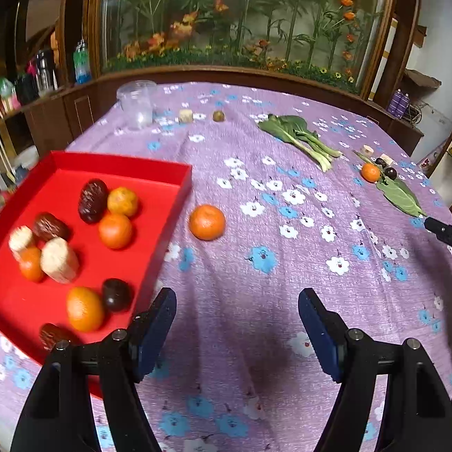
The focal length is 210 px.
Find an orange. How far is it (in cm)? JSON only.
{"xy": [206, 220], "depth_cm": 19.2}
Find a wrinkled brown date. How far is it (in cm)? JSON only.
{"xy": [92, 204], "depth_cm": 18.3}
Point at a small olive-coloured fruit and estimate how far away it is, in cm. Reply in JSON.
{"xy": [390, 171], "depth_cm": 33.7}
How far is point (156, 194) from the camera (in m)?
0.234
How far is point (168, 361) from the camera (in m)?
0.133
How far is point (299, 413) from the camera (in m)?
0.116
